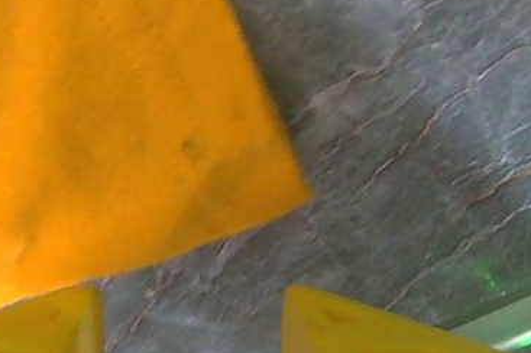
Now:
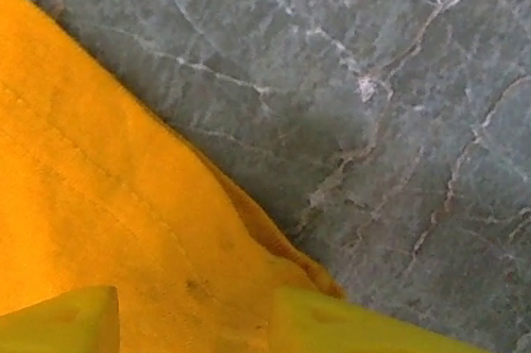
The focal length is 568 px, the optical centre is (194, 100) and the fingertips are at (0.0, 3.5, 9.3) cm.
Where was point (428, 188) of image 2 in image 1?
[411, 120]
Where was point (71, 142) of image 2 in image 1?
out of view
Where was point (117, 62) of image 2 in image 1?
out of view
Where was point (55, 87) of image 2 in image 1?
out of view
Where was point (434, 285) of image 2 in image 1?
[377, 208]
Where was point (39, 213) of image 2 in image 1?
[57, 32]
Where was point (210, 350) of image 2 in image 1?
[180, 212]
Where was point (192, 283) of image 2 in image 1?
[191, 143]
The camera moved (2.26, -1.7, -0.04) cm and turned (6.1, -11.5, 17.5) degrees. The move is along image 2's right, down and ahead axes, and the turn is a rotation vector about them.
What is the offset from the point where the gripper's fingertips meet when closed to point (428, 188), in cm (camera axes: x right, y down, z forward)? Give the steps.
Match in image 1: (411, 120)
Lens distortion: small
With the camera's turn undone = (411, 120) rotated by (-6.1, 11.5, -17.5) degrees = (559, 93)
Shift in x = 559 - 428 = 131 px
Pixels from centre = 559 - 194 = 365 px
Depth = (focal length × move right - pixels from centre × move ahead) / shift = (568 × 2.26 - 365 × (-0.04)) / 131 = (1283.68 - (-14.6)) / 131 = 1298.28 / 131 = 9.9 cm
Right of the camera = (x - centre x) × depth / focal length = (428 - 194) × 9.9 / 568 = 4.1 cm
Down from the camera = (y - centre y) × depth / focal length = (188 - 100) × 9.9 / 568 = 1.5 cm
Offset = (right, down, depth) - fingertips = (4.1, 1.5, 9.9) - (0.0, 3.5, 9.3) = (4.1, -2.0, 0.6) cm
Between the fingers? maybe
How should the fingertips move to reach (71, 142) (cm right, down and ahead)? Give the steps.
Match in image 1: out of view, so can't triangulate
Estimated depth ≈ 9.5 cm
Right of the camera = (x - centre x) × depth / focal length = (71 - 194) × 9.5 / 568 = -2.1 cm
Down from the camera = (y - centre y) × depth / focal length = (142 - 100) × 9.5 / 568 = 0.7 cm
Offset = (right, down, depth) - fingertips = (-2.1, 0.7, 9.5) - (0.0, 3.5, 9.3) = (-2.1, -2.8, 0.2) cm
Between the fingers? no
